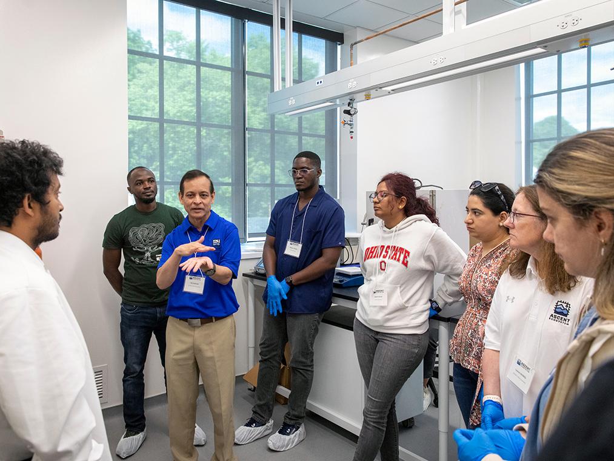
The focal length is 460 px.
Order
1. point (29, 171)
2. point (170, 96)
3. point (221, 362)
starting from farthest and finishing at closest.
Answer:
point (170, 96) > point (221, 362) > point (29, 171)

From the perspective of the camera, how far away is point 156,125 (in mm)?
3449

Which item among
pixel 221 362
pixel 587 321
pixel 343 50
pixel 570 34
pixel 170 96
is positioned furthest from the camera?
pixel 343 50

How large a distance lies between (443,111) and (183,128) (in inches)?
114

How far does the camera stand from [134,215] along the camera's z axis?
2.72m

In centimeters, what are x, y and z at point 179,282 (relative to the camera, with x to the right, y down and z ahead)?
(-61, 25, 218)

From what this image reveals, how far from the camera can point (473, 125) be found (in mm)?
5354

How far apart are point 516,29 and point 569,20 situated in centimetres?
20

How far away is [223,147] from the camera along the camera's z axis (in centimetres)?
379

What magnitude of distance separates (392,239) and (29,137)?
217 cm

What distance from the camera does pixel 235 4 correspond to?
3750 mm

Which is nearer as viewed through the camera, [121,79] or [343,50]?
[121,79]

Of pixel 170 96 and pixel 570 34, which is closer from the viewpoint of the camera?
pixel 570 34

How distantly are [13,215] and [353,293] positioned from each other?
195cm

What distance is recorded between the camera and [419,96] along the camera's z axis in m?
4.79

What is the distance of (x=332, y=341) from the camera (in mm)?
2790

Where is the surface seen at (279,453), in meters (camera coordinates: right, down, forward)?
(-0.15, 1.23, 2.54)

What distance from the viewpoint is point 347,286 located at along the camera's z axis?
2902mm

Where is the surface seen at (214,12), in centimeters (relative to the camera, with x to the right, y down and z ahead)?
(-74, -176, 369)

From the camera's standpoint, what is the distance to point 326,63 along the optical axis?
4372 millimetres

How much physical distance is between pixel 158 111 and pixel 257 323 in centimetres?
179

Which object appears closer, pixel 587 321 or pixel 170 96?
pixel 587 321

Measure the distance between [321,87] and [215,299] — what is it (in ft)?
4.59
